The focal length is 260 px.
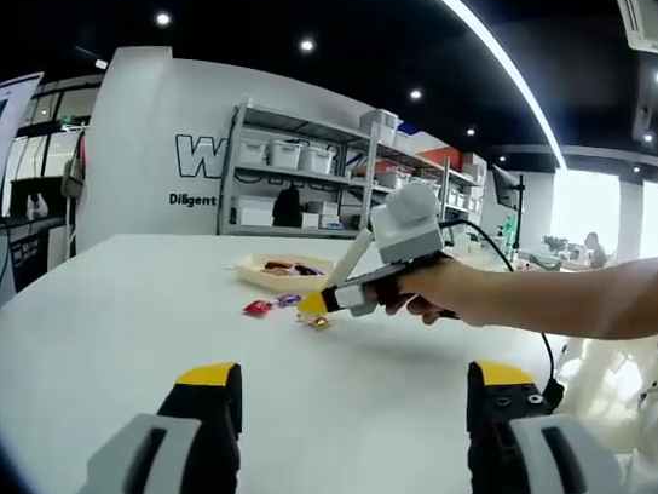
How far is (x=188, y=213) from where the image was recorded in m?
2.383

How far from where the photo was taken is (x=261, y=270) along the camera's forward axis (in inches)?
20.12

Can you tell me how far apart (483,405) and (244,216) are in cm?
236.2

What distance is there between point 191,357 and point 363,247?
0.227 m

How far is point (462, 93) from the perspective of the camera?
114.50 inches

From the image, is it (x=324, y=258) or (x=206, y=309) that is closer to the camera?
(x=206, y=309)

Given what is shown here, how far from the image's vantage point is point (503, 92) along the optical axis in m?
2.506

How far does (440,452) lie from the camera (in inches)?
4.76

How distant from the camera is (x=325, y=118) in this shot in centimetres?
302.9

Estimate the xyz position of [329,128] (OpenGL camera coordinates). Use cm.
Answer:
(-1.4, 127.6, -256.3)

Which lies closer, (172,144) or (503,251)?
(503,251)

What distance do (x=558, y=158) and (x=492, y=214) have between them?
1961mm

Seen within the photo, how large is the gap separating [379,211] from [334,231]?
233.3 centimetres

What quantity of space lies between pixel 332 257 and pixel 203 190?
7.121 ft

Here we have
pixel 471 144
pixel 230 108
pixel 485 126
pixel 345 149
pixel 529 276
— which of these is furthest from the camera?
pixel 471 144

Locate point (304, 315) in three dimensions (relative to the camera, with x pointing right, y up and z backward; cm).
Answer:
(-3.4, -9.1, -33.1)

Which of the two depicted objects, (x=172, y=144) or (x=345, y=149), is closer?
(x=172, y=144)

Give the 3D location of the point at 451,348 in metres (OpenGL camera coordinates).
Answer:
(0.154, -0.129, -0.279)

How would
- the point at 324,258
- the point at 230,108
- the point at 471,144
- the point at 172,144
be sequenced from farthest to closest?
the point at 471,144 > the point at 230,108 > the point at 172,144 > the point at 324,258

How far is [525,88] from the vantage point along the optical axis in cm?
177.9

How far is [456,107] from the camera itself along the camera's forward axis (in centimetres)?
334.8

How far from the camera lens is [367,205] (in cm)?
265.2

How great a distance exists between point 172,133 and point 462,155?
16.575 feet
